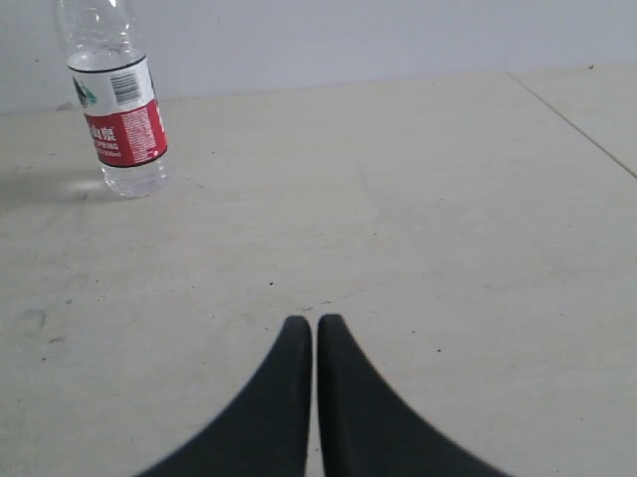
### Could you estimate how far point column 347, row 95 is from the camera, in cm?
The camera is 63.6 cm from point column 347, row 95.

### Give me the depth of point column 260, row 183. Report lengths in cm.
That's 48.1 cm.

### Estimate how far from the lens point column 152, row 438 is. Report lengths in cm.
27.8 cm.

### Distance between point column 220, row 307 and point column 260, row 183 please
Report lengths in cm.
I'd say 16.2 cm.

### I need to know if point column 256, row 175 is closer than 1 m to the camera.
Yes

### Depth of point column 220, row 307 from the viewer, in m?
Roughly 0.354 m from the viewpoint.

